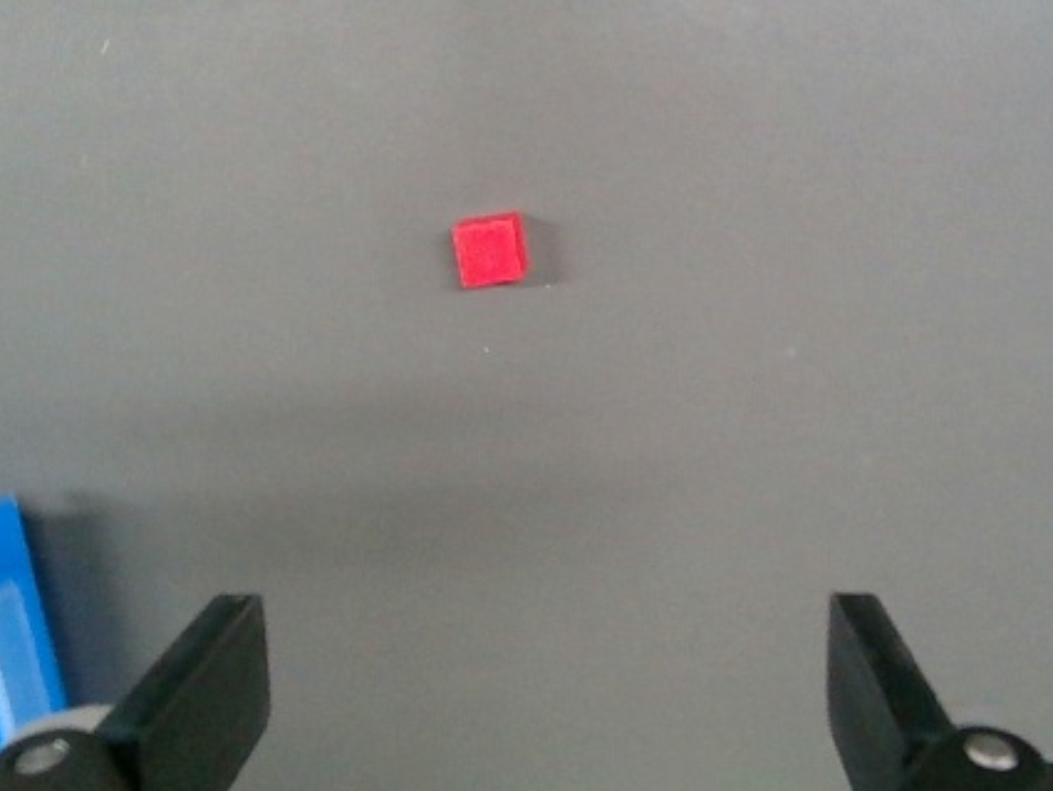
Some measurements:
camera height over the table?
583 mm
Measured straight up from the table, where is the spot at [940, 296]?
0 mm
